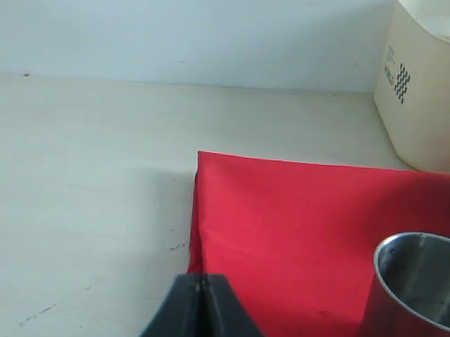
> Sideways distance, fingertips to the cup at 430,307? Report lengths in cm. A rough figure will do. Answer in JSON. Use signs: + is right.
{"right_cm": 15}
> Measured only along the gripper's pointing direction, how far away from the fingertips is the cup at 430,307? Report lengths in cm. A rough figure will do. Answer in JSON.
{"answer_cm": 15}
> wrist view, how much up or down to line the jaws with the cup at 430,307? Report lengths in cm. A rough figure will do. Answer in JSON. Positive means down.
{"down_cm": 11}
